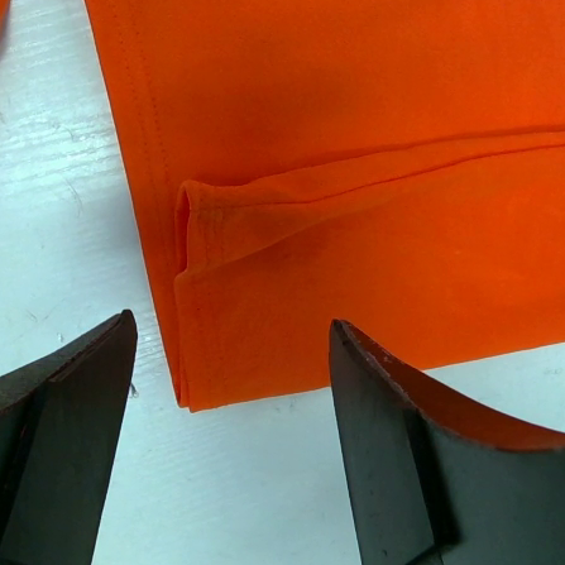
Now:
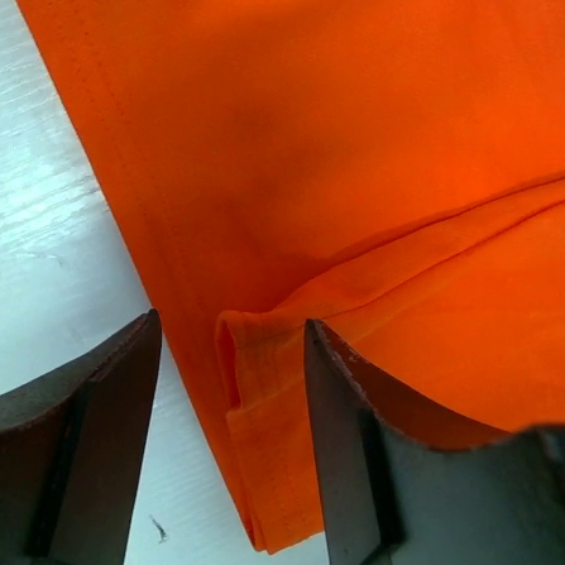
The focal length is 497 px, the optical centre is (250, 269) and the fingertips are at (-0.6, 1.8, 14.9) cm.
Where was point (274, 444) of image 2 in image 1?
[213, 316]
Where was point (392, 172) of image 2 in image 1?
[352, 101]
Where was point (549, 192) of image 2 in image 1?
[485, 144]
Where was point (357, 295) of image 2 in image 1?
[303, 192]
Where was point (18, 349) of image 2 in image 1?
[26, 204]
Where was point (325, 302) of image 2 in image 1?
[274, 191]
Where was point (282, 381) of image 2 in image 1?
[226, 252]
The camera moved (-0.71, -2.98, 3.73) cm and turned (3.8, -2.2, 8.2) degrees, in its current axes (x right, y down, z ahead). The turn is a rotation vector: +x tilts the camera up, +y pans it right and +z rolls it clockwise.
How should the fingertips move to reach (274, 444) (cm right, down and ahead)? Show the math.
In image 1: (213, 316)
Lens distortion: small
Corrected for the turn = (213, 316) rotated by (-3.8, 2.2, -8.2) degrees = (241, 353)
Shift in y = 353 - 444 = -91 px
Pixels from centre = 353 - 269 = 84 px
Depth = (focal length * move down - pixels from centre * move ahead) / shift = (497 * (-2.98) - 84 * 3.73) / (-91) = (-1481.06 - 313.32) / (-91) = -1794.38 / (-91) = 19.7 cm
Right of the camera = (x - centre x) * depth / focal length = (274 - 250) * 19.7 / 497 = 1.0 cm
Down from the camera = (y - centre y) * depth / focal length = (444 - 269) * 19.7 / 497 = 6.9 cm
Offset = (right, down, depth) - fingertips = (1.0, 6.9, 19.7) - (-0.6, 1.8, 14.9) = (1.6, 5.1, 4.8) cm
Between the fingers? no
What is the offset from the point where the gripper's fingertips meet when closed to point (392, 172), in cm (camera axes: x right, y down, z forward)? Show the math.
In image 1: (352, 101)
Lens distortion: small
Corrected for the turn = (352, 101) rotated by (-3.8, 2.2, -8.2) degrees = (347, 122)
Shift in y = 122 - 172 = -50 px
Pixels from centre = 122 - 269 = -147 px
Depth = (focal length * move down - pixels from centre * move ahead) / shift = (497 * (-2.98) - (-147) * 3.73) / (-50) = (-1481.06 - (-548.31)) / (-50) = -932.75 / (-50) = 18.7 cm
Right of the camera = (x - centre x) * depth / focal length = (392 - 250) * 18.7 / 497 = 5.3 cm
Down from the camera = (y - centre y) * depth / focal length = (172 - 269) * 18.7 / 497 = -3.6 cm
Offset = (right, down, depth) - fingertips = (5.3, -3.6, 18.7) - (-0.6, 1.8, 14.9) = (5.9, -5.4, 3.8) cm
Between the fingers? no
